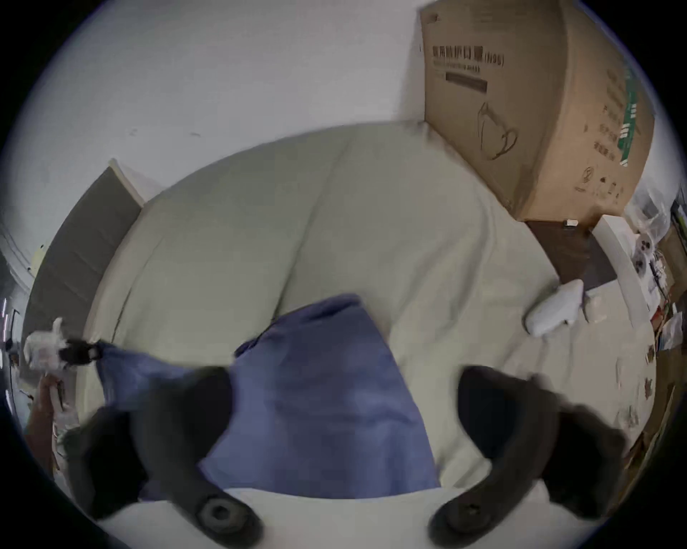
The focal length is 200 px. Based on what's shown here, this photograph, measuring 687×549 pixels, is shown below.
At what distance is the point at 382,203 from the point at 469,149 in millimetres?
317

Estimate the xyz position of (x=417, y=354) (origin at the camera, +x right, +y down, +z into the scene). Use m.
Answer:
(0.079, 0.085, 0.197)

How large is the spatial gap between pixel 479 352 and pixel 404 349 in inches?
3.46

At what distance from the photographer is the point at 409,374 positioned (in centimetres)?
18.7

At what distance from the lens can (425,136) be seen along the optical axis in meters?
0.492

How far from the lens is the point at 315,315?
23.5 centimetres

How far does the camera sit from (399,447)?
0.469ft

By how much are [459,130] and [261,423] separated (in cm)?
72.7

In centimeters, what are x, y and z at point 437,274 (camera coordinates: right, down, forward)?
(12.2, -0.1, 24.4)

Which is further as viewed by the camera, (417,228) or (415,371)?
(417,228)

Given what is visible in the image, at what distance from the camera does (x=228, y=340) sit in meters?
0.238

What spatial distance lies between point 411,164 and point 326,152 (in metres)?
0.235

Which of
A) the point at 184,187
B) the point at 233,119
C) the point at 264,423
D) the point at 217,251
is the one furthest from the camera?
the point at 184,187

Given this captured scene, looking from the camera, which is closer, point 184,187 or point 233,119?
point 233,119

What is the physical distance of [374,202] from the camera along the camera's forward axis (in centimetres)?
33.7

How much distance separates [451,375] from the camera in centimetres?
17.7

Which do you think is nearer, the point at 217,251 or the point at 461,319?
the point at 461,319

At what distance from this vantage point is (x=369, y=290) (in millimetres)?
247

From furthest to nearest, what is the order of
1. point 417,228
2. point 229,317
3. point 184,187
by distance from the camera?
point 184,187, point 417,228, point 229,317

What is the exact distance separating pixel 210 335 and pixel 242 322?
0.196ft

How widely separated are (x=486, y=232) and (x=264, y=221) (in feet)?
1.277

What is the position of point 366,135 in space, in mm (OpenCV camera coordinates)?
(72, -430, 530)

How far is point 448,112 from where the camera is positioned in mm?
413
